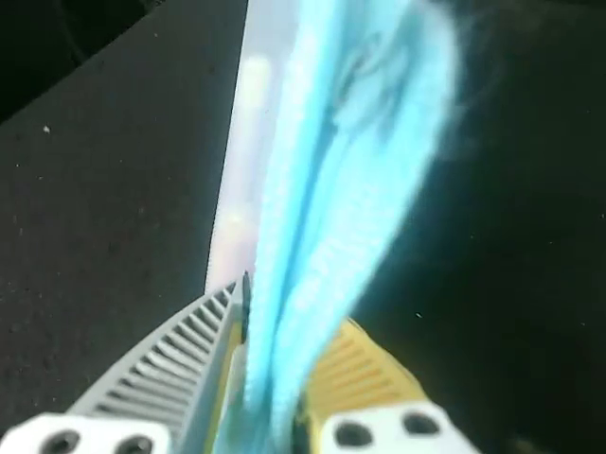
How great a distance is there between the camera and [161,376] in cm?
9.1

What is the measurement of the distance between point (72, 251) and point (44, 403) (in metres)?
0.12

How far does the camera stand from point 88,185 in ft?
1.25

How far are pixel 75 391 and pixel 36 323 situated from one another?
0.08m

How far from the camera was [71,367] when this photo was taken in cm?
30.8

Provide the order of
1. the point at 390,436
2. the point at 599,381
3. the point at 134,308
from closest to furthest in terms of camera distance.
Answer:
the point at 390,436, the point at 599,381, the point at 134,308

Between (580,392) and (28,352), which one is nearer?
(580,392)

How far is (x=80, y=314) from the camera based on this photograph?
329mm

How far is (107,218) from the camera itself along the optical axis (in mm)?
360

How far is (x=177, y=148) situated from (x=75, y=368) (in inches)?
7.30

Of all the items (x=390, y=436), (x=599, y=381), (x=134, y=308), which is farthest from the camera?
(x=134, y=308)

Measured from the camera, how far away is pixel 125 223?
0.35 meters

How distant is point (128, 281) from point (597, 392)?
11.76 inches

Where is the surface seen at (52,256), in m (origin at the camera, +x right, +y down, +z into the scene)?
(-0.202, 0.030, 0.364)

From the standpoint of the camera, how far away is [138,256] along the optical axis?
1.099 ft

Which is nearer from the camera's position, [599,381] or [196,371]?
[196,371]

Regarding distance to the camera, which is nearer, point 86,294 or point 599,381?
point 599,381

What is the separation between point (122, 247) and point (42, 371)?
0.344ft

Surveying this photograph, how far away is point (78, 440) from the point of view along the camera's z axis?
0.232 feet

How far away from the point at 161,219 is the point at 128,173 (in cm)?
6.2

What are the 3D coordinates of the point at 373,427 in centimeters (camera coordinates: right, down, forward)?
(1.4, 3.6, 7.5)

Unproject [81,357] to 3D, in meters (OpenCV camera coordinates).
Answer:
(-0.151, 0.098, 0.309)

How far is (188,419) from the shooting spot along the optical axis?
0.08m
